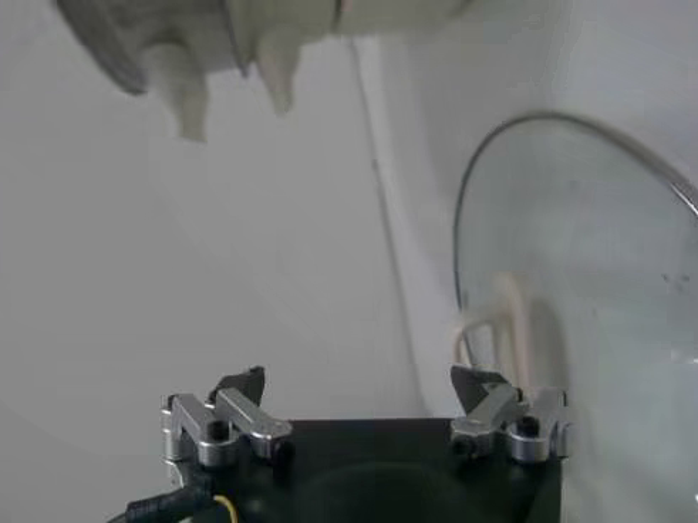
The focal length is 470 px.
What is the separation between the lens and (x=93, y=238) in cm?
58.8

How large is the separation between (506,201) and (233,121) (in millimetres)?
406

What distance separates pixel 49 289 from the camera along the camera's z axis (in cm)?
59.0

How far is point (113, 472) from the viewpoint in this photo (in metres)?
0.635

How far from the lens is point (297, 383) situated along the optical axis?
0.652 metres

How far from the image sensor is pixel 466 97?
1.077 ft

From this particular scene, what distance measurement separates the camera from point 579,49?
0.211 meters

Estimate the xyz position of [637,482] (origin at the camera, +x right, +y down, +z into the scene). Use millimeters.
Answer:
(146, 112, 238)

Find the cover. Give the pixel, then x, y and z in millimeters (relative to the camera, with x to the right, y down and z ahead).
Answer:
(616, 286), at (126, 12, 223)

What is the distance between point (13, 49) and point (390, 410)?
26.43 inches

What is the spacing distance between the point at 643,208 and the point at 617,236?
0.84 inches

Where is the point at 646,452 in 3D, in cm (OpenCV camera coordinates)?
(14.4, 9.2, 22.8)

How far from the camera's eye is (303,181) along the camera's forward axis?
61.6 cm

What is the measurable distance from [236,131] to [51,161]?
0.232 m

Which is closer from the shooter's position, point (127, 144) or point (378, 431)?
point (378, 431)

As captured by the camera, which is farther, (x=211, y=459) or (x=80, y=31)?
(x=80, y=31)

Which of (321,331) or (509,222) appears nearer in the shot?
(509,222)

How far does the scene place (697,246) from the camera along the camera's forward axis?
17.6 centimetres
